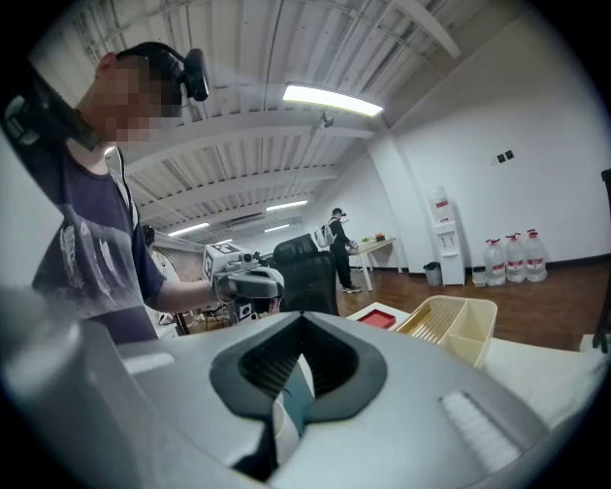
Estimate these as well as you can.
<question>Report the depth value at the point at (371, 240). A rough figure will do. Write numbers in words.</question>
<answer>Three hundred nineteen centimetres.</answer>
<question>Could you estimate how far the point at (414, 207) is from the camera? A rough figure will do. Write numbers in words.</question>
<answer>One hundred ninety-eight centimetres.</answer>
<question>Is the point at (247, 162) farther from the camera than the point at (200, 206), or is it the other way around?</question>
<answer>The point at (200, 206).</answer>
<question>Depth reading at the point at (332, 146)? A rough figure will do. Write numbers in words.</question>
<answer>Two hundred eighty-two centimetres.</answer>
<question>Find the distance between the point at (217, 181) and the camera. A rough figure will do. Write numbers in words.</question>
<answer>Two hundred eighty-two centimetres.</answer>
